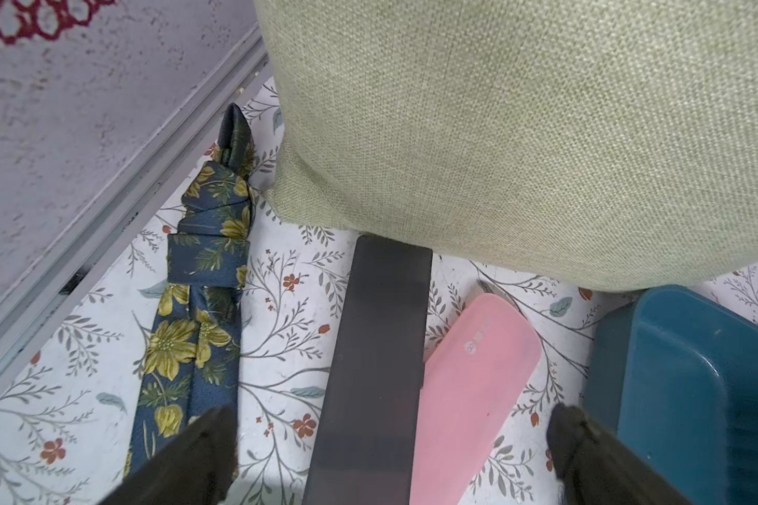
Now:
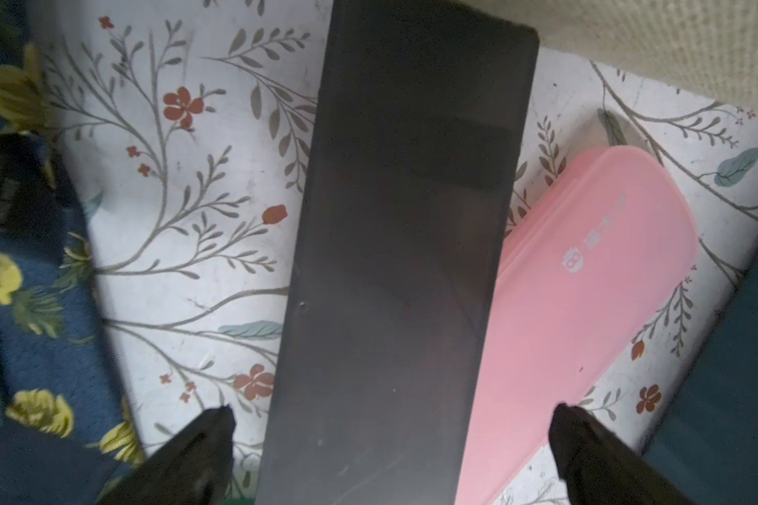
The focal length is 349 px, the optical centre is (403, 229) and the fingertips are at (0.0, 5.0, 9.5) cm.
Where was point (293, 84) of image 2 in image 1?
[337, 271]
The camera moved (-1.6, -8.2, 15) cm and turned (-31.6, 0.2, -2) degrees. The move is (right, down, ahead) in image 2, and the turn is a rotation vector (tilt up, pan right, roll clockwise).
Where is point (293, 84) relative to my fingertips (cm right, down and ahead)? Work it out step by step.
Match in image 1: (337, 271)
Lens distortion: small
Without the rotation = (337, 271) rotated by (31.6, -0.2, 2) degrees = (331, 65)
Parallax in x = 331 - 293 = 38 px
Pixels from centre = 331 - 403 = -72 px
Depth = (focal length * move right - pixels from centre * move ahead) / parallax = (349 * (-1.6) - (-72) * 15) / 38 = (-558.4 - (-1080)) / 38 = 521.6 / 38 = 13.7 cm
Right of the camera ~ -4.3 cm
Down from the camera ~ -5.3 cm
From the fingertips = (right, down, depth) - fingertips = (-4.3, -5.3, 13.7) - (0.0, 5.0, 9.5) = (-4.3, -10.3, 4.2) cm
Between the fingers? no
